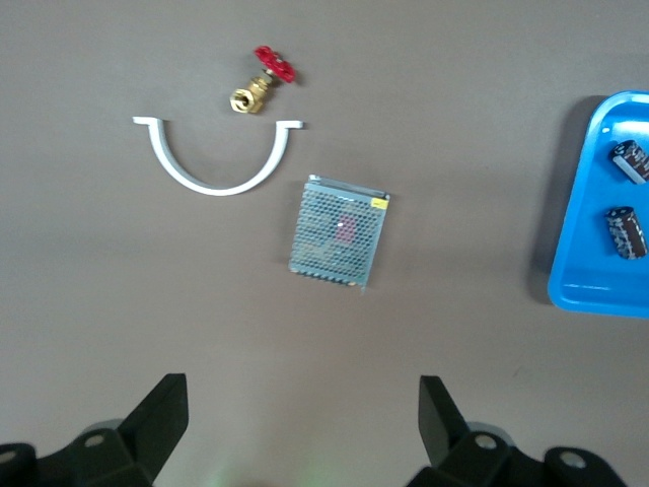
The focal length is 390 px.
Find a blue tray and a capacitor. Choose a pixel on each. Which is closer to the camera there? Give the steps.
Blue tray: at (591, 279), depth ≈ 51.5 cm
Capacitor: at (623, 222), depth ≈ 46.8 cm
Depths: 46.8 < 51.5
Closer: capacitor
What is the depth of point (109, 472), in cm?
8.6
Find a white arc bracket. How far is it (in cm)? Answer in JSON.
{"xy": [156, 126], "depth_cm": 47.0}
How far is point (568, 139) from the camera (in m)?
0.472
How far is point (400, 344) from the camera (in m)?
0.559
